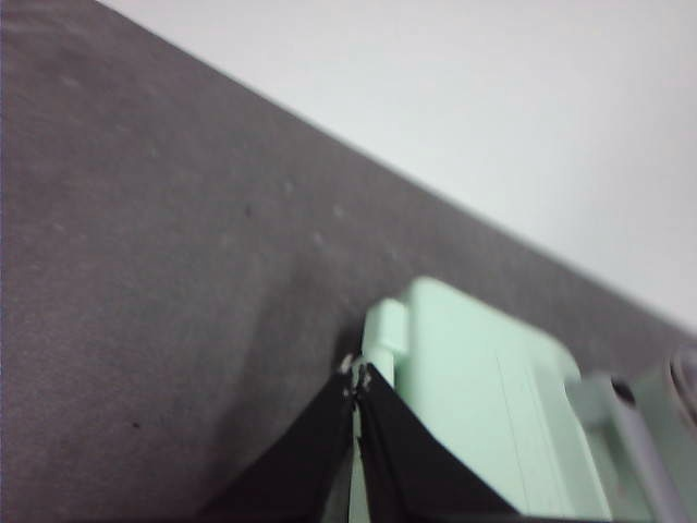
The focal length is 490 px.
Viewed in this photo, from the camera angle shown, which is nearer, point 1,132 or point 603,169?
point 1,132

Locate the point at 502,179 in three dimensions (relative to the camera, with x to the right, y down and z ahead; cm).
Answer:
(22.0, -12.5, 74.8)

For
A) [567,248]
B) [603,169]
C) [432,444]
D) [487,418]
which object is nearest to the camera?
[432,444]

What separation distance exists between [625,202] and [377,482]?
786mm

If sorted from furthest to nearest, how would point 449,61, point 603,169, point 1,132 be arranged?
point 603,169 > point 449,61 > point 1,132

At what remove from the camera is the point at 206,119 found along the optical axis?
0.569 meters

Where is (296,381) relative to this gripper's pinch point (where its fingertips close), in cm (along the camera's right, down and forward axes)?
(-4.6, 6.0, 24.8)

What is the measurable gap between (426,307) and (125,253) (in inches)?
9.03

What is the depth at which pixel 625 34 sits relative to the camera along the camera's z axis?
0.619m

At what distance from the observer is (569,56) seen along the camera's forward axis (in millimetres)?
639

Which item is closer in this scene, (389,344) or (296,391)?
(389,344)

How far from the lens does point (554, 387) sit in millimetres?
371

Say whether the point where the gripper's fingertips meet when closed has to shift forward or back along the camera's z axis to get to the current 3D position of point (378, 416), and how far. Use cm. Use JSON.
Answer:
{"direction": "back", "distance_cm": 3.1}

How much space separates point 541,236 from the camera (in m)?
0.804

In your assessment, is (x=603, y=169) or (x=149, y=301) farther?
(x=603, y=169)

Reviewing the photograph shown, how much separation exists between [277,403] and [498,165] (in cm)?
52.8

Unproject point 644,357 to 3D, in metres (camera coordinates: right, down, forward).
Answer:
(0.400, 0.133, 0.691)

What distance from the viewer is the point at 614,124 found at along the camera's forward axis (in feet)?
2.254

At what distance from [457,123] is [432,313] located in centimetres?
42.2

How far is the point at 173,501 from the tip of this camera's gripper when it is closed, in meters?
0.211

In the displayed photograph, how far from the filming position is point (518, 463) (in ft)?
0.965

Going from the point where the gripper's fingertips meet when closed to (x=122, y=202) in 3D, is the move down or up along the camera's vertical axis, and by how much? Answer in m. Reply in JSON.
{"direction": "up", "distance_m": 0.079}

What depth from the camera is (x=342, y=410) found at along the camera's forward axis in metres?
0.097

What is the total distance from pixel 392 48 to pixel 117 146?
0.370 meters

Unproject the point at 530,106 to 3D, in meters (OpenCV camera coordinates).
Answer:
(0.239, -0.213, 0.680)

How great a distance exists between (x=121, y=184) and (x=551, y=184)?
593 mm

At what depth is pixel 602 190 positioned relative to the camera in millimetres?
746
